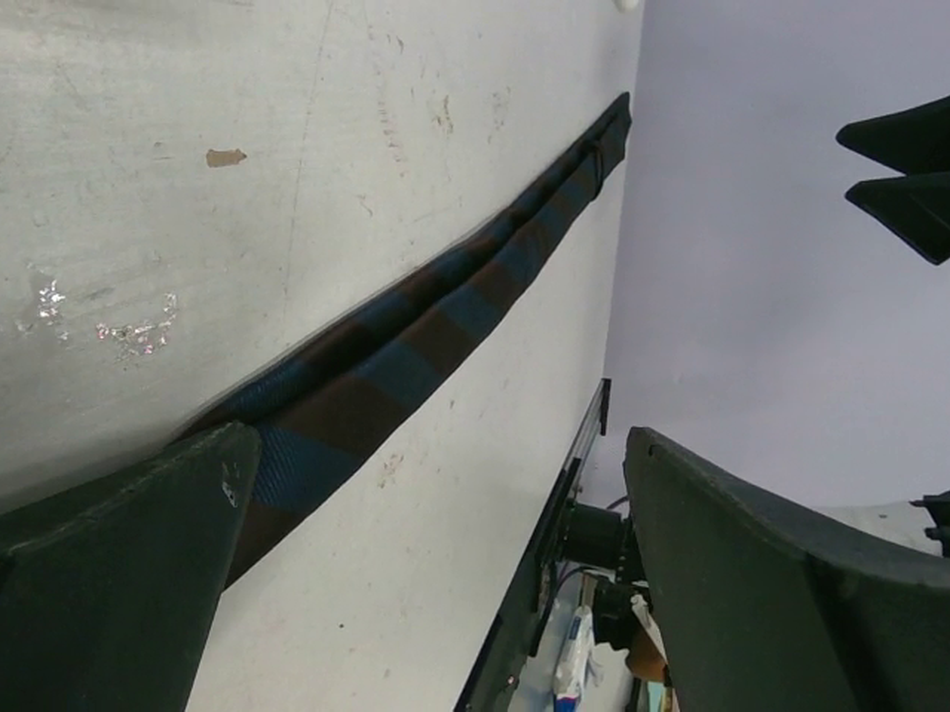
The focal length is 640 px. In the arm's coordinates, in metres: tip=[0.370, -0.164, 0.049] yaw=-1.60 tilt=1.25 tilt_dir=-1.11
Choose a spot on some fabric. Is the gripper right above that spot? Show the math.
Fabric: pixel (330, 401)
Going straight down, the gripper lands at: (275, 404)
Error right in the image: about 0.019 m
Error up in the image: about -0.007 m
Image right, in the arm's axes = (cos(yaw), sin(yaw)) = (cos(-1.60), sin(-1.60)) = (-0.029, -1.000)
Image up, in the arm's axes = (-sin(yaw), cos(yaw)) = (1.000, -0.029)
Move = error right * image right + error up * image up = 0.019 * (-0.029, -1.000) + (-0.007) * (1.000, -0.029) = (-0.008, -0.019) m
Target = tip + move = (0.370, -0.164) + (-0.008, -0.019) = (0.362, -0.183) m
Distance to move = sqrt((-0.008)^2 + (-0.019)^2) = 0.021 m
Lined up (within 0.02 m)? 0.021 >= 0.02, so no
